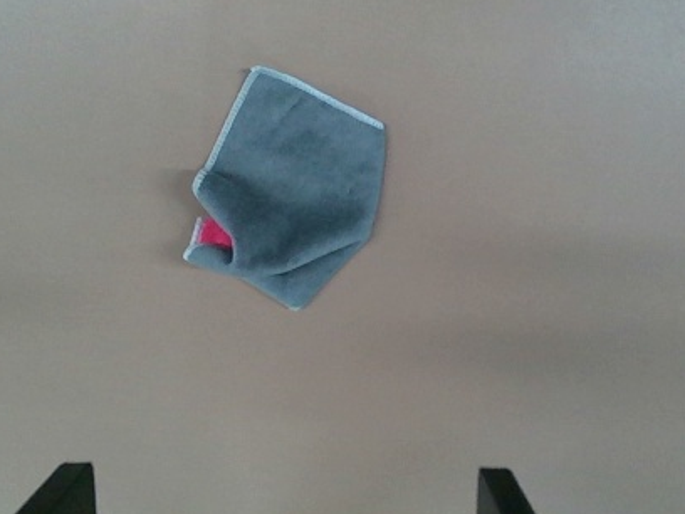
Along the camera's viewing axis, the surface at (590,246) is 595 mm out.
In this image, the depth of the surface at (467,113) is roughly 558 mm.
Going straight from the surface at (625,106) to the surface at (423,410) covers 334 mm.
